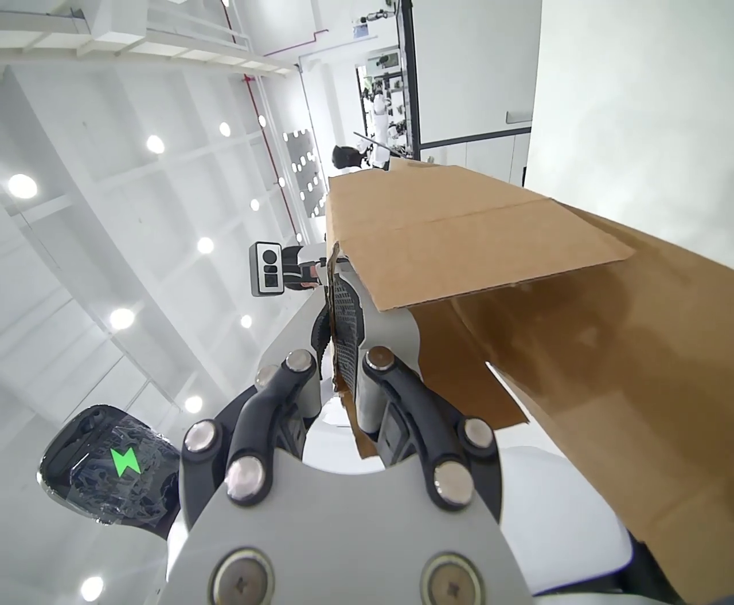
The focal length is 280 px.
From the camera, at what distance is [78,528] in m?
2.208

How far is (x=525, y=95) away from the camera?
0.682 metres

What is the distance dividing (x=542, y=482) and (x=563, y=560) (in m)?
0.090

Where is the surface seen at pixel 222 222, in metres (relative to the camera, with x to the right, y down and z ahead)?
(-2.224, -1.277, 4.690)

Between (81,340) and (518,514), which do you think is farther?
(81,340)

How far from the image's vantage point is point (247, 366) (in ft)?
16.675

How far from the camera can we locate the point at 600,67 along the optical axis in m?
0.308

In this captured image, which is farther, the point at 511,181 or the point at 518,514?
the point at 511,181

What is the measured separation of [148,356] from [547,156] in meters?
4.122

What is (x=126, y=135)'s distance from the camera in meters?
3.219

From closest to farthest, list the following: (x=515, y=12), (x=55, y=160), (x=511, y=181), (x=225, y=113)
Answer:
(x=515, y=12)
(x=511, y=181)
(x=55, y=160)
(x=225, y=113)

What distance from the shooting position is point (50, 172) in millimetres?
2447

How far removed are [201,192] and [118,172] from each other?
122.0 centimetres

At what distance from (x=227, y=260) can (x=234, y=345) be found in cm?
148.8

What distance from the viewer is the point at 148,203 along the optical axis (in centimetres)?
349.2

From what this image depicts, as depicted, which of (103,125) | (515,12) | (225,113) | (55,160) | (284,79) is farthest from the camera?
(284,79)

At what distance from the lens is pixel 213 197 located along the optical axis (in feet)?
14.693

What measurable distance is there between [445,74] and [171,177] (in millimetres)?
4273

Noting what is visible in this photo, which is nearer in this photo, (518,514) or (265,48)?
(518,514)

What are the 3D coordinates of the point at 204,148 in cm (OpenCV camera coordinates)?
(-232.5, -235.6, 425.9)

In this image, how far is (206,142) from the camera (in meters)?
4.293

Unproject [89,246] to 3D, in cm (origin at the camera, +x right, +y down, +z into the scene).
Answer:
(-280.9, -55.8, 286.3)

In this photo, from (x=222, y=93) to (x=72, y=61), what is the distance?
2241 millimetres
